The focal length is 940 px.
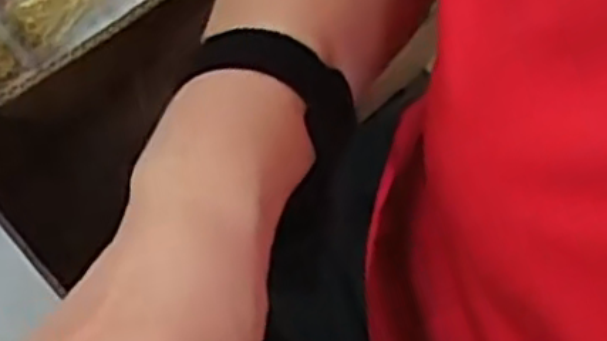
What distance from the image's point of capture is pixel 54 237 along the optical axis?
605 millimetres

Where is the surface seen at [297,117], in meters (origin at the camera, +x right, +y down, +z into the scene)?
(-0.003, -0.019, 0.343)

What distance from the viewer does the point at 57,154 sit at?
540mm

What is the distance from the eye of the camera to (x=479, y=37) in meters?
0.301

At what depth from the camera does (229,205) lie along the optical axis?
1.011 ft

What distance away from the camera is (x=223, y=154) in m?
0.316

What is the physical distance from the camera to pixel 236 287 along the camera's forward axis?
0.302 meters

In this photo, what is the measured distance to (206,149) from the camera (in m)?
0.316

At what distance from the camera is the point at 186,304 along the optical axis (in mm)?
293

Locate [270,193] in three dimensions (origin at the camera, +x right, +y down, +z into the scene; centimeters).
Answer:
(-1.2, 0.8, 32.4)

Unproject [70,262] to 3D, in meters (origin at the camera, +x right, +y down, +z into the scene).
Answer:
(-0.160, 0.063, 0.631)

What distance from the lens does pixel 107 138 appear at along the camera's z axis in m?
0.566

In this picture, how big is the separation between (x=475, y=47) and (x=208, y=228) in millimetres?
100
